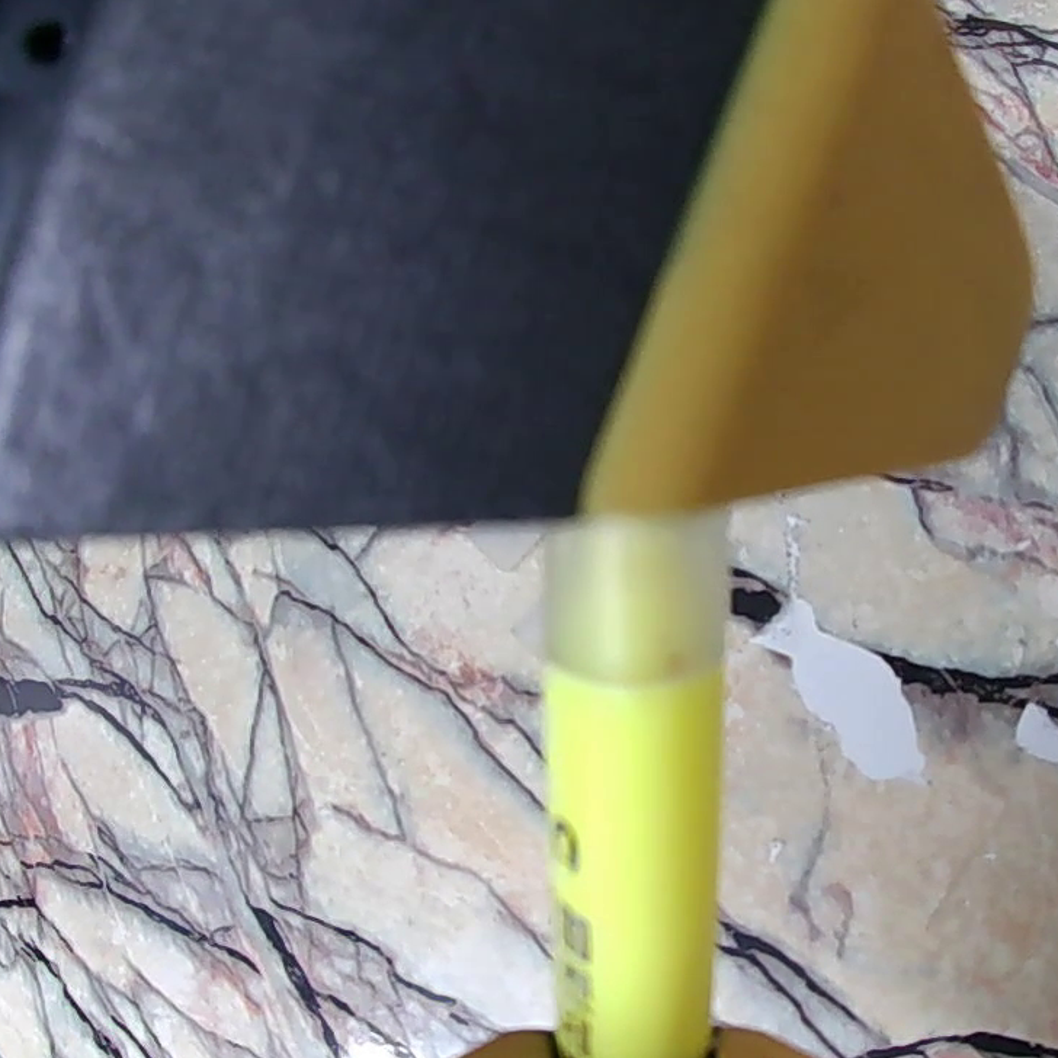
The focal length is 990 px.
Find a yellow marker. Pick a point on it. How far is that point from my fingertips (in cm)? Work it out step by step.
Where the fingertips would meet: at (661, 1002), depth ≈ 9.0 cm
Yellow marker: at (631, 589), depth ≈ 6.9 cm
Ahead = object depth - fingertip depth = 6.9 - 9.0 = -2.1 cm
Right of the fingertips ≈ -0.3 cm
Down from the fingertips ≈ -4.4 cm
Total distance = sqrt(ahead^2 + right^2 + down^2) = sqrt((-2.1)^2 + (-0.3)^2 + (-4.4)^2) = 4.9 cm
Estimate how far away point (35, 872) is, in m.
0.262
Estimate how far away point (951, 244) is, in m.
0.056
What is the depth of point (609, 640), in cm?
7.0
